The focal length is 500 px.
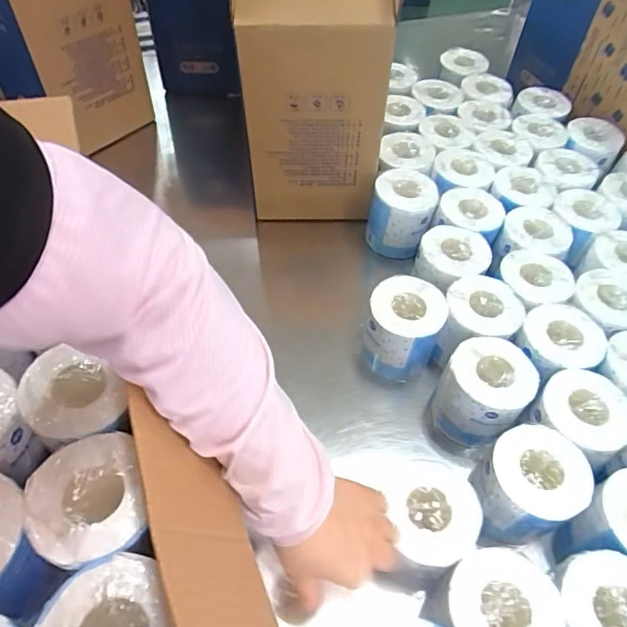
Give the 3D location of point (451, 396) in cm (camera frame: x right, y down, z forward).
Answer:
(16.2, 9.8, 58.3)

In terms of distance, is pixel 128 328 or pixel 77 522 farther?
pixel 77 522

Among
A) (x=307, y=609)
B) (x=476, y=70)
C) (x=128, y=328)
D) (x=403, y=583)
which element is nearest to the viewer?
(x=128, y=328)

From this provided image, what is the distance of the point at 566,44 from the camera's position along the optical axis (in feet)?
3.51

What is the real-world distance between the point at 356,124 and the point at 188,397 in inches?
22.29

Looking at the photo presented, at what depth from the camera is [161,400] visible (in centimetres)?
31.2

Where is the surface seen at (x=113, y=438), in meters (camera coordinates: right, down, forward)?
(-0.162, 0.102, 0.401)

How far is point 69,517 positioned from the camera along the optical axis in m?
0.36

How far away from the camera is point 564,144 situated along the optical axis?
88.5 centimetres

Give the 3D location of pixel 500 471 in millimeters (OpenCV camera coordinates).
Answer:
(193, 163, 511)

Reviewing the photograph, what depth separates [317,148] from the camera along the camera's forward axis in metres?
0.77

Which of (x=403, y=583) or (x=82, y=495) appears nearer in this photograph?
(x=82, y=495)

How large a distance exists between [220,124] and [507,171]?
695mm

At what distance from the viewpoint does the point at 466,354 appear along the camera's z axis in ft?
1.92

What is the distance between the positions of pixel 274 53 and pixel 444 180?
0.33 metres

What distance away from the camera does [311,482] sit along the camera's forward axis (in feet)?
1.20

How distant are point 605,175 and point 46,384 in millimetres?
883

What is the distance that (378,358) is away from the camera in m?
0.67

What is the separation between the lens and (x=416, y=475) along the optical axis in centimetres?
50.3

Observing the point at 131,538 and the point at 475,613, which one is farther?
the point at 475,613

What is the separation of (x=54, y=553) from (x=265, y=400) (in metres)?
0.18

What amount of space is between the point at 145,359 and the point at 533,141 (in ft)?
2.77

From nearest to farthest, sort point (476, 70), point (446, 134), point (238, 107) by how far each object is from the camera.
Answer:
1. point (446, 134)
2. point (476, 70)
3. point (238, 107)
